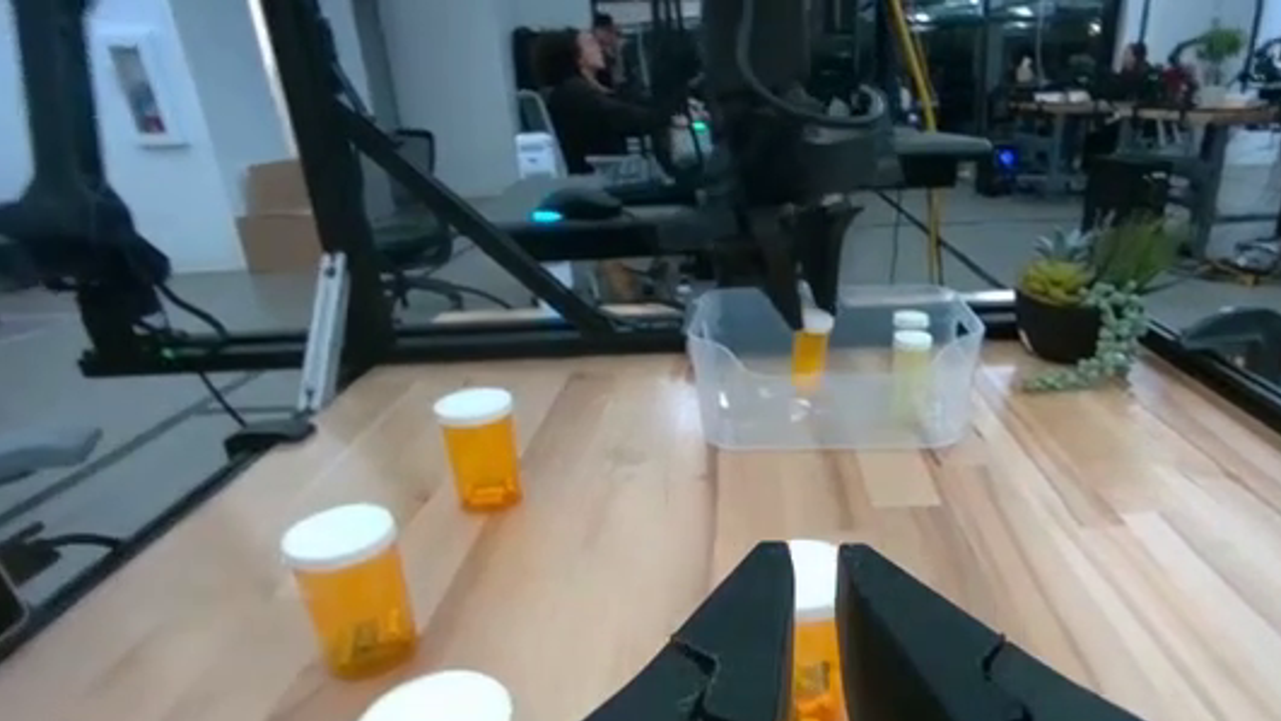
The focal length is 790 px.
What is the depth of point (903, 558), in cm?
41.4
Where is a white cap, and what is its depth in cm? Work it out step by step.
Position in the image: (449, 702)
Edges: (372, 704), (510, 704)
Size in pixels = 510 - 372 = 138 px
Physical size ≈ 3.9 cm
Depth = focal length · physical size / size in pixels = 790 · 3.9 / 138 = 22.3 cm
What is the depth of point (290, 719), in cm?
31.9
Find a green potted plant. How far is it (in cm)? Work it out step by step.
Position in the image: (1086, 278)
Edges: (1092, 233), (1110, 377)
Size in pixels = √((1110 - 1092)² + (377 - 233)²) = 145 px
Physical size ≈ 12.7 cm
Depth = focal length · physical size / size in pixels = 790 · 12.7 / 145 = 69.2 cm
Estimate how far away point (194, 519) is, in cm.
47.9
